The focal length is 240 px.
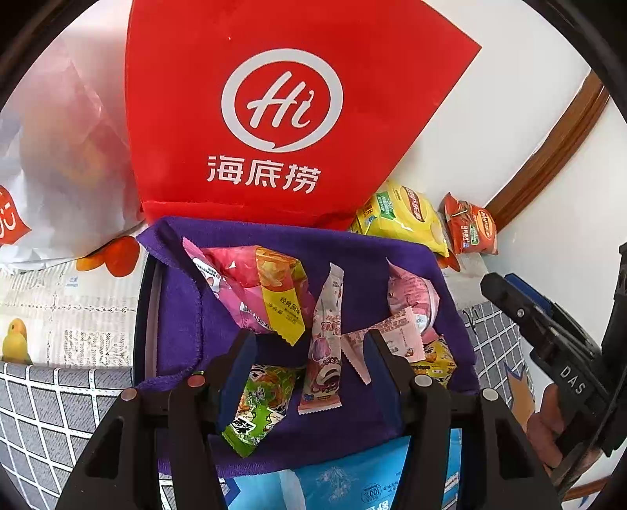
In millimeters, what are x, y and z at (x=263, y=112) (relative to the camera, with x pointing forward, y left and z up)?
(137, 31, 109)

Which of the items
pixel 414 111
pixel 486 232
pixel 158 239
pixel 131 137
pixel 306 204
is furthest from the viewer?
pixel 486 232

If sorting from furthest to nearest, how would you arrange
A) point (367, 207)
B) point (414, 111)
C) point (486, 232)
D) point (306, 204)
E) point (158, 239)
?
point (486, 232) → point (367, 207) → point (306, 204) → point (158, 239) → point (414, 111)

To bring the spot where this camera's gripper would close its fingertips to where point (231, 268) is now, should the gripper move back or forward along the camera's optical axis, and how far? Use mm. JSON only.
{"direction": "forward", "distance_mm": 28}

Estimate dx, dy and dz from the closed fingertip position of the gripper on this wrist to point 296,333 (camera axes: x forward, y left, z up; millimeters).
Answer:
(17, 8, -3)

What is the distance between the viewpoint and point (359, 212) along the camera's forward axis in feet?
0.96

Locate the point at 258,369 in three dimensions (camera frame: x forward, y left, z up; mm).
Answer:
(154, 34, -66)

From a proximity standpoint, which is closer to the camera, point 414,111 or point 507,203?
point 414,111

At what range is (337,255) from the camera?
0.26 m

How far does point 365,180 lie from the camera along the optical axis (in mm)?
206

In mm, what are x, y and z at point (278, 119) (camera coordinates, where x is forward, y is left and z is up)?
(144, 21, 107)

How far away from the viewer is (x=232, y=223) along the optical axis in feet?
0.70

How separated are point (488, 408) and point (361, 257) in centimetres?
22.8

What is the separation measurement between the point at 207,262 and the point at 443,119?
1.190 feet

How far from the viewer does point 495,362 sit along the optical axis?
284mm

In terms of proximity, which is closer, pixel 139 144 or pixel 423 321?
pixel 139 144

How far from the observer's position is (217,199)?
19.9cm

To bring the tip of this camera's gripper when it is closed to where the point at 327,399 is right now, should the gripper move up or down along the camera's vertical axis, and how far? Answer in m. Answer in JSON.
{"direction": "down", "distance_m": 0.073}

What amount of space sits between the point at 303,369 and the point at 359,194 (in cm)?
16.8

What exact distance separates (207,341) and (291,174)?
0.15 metres

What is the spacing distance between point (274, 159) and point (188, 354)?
0.554 feet

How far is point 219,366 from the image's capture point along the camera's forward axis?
0.272 feet

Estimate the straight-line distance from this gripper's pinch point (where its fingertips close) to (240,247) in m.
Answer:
0.08

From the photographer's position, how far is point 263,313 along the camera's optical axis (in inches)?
5.84

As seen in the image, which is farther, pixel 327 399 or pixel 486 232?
pixel 486 232

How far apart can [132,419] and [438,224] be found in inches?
16.70

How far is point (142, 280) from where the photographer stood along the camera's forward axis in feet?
0.52
